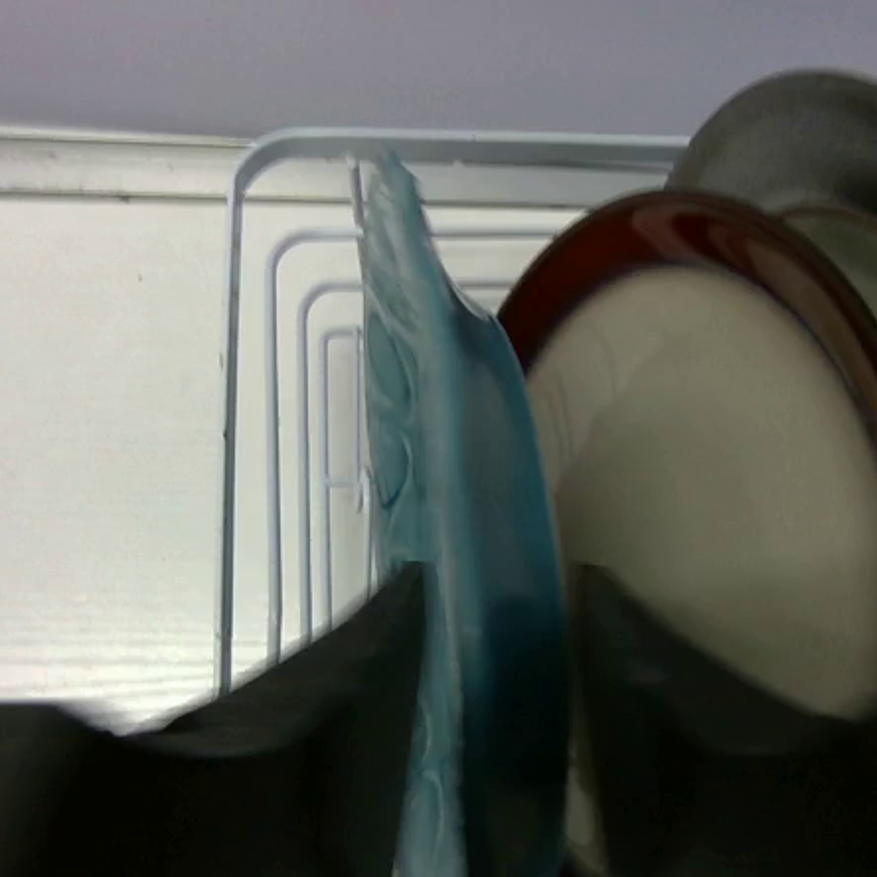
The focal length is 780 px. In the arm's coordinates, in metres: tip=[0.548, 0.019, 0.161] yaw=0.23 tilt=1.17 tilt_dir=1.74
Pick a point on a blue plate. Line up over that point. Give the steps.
Blue plate: at (459, 484)
Spot straight below the gripper: (499, 579)
Offset right in the picture ~ -0.009 m
Offset up in the picture ~ 0.012 m
Picture right, in the arm's axes = (cos(yaw), sin(yaw)) = (cos(0.23), sin(0.23)) = (0.974, 0.228)
Picture up, in the arm's axes = (-sin(yaw), cos(yaw)) = (-0.228, 0.974)
Move = offset right * picture right + offset up * picture up = -0.009 * (0.974, 0.228) + 0.012 * (-0.228, 0.974) = (-0.012, 0.010) m
New position = tip + move = (0.548, 0.019) + (-0.012, 0.010) = (0.536, 0.029) m
Length of the move = sqrt((-0.012)**2 + 0.010**2) = 0.016 m
Lined up already (within 0.02 m)? 0.016 < 0.02, so yes
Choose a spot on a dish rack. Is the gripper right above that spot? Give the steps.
Dish rack: at (559, 186)
Spot straight below the gripper: (499, 579)
Offset right in the picture ~ 0.047 m
Offset up in the picture ~ 0.214 m
Picture right, in the arm's axes = (cos(yaw), sin(yaw)) = (cos(0.23), sin(0.23)) = (0.974, 0.228)
Picture up, in the arm's axes = (-sin(yaw), cos(yaw)) = (-0.228, 0.974)
Move = offset right * picture right + offset up * picture up = 0.047 * (0.974, 0.228) + 0.214 * (-0.228, 0.974) = (-0.003, 0.219) m
New position = tip + move = (0.548, 0.019) + (-0.003, 0.219) = (0.545, 0.238) m
Length of the move = sqrt((-0.003)**2 + 0.219**2) = 0.219 m
Lined up (within 0.02 m)? 0.219 >= 0.02, so no
